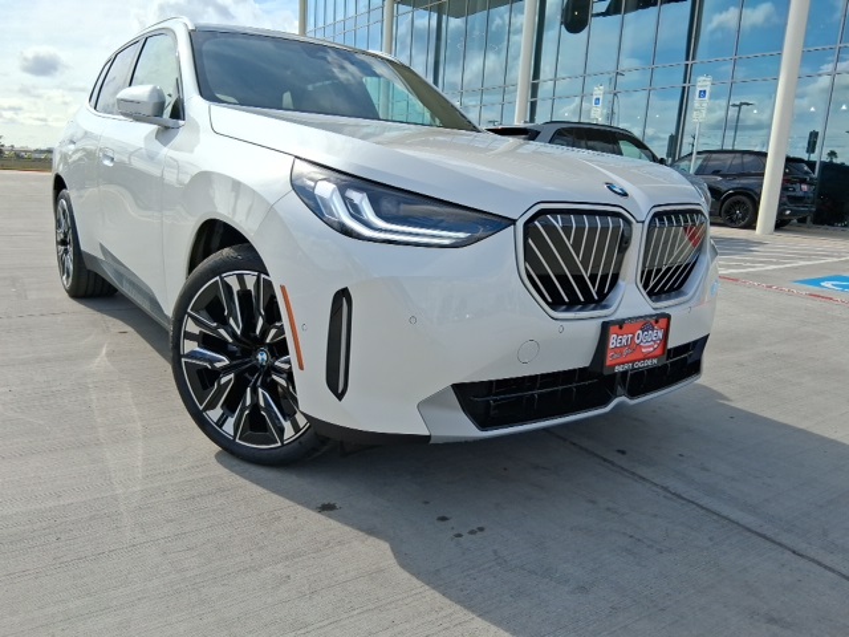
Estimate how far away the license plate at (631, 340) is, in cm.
195.6
